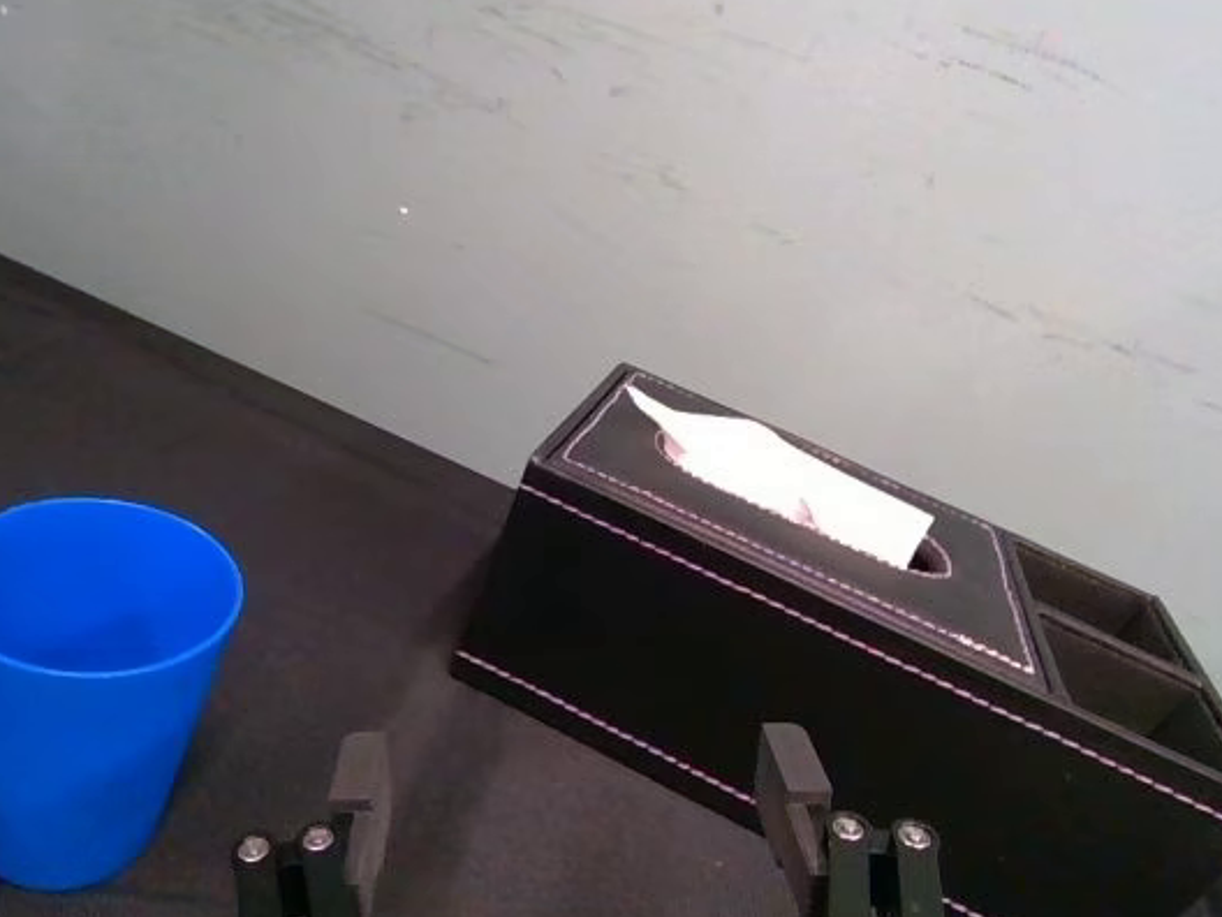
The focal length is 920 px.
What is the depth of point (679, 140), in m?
0.621
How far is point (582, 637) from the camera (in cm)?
31.1
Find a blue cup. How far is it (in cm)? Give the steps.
Position in the image: (86, 610)
Edge pixels: (74, 498), (131, 860)
Size in pixels = √((131 − 74)² + (860 − 498)²) = 366 px
Physical size ≈ 9.3 cm
Distance = focal length × physical size / size in pixels = 920 × 9.3 / 366 = 23.4 cm
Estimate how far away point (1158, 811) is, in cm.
26.6
